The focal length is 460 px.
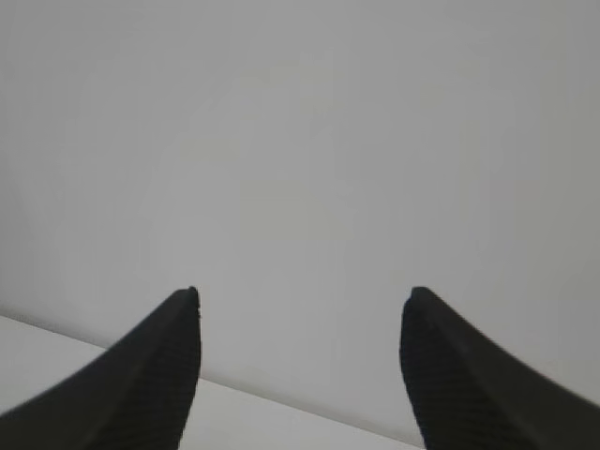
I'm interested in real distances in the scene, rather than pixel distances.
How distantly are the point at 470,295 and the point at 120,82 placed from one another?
509mm

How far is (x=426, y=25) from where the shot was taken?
0.466 meters

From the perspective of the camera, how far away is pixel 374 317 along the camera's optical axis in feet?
1.948

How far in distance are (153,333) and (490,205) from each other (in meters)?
0.476

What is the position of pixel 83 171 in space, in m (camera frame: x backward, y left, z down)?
(-0.667, 0.314, -0.053)

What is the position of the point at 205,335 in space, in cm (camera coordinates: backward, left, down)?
(-69.6, 14.5, 19.2)

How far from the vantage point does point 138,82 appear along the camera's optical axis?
0.590m

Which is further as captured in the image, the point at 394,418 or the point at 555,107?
the point at 394,418

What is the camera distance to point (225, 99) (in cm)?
56.3

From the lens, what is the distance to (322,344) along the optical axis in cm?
63.0

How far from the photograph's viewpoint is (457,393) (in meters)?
0.086

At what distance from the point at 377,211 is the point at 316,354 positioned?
23.0cm

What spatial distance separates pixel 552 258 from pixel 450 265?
0.345ft

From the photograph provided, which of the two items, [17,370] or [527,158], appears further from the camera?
[17,370]

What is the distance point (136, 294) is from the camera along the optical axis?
28.08 inches

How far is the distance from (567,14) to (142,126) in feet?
1.630

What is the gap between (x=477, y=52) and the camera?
461mm

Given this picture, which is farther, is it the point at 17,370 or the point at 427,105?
the point at 17,370

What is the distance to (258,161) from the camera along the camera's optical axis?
0.579m

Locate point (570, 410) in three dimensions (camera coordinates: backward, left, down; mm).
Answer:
(-68, -40, 30)

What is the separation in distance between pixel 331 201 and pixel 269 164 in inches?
3.56
